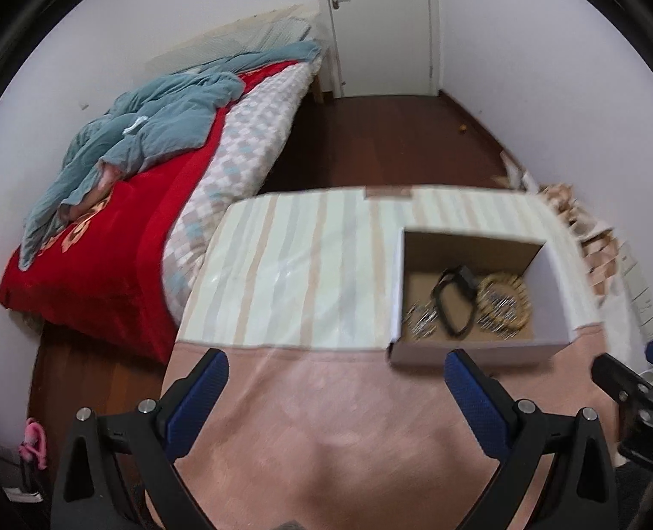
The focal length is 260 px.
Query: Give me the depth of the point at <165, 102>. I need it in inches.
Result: approximately 26.0 inches
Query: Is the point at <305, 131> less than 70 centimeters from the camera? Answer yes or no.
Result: no
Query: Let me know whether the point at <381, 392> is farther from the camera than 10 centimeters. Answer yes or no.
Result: yes
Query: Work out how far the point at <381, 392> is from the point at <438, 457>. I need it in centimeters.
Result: approximately 8.7 centimeters
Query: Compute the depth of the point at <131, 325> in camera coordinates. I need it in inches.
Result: approximately 15.8 inches
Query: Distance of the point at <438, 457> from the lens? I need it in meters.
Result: approximately 0.174 meters
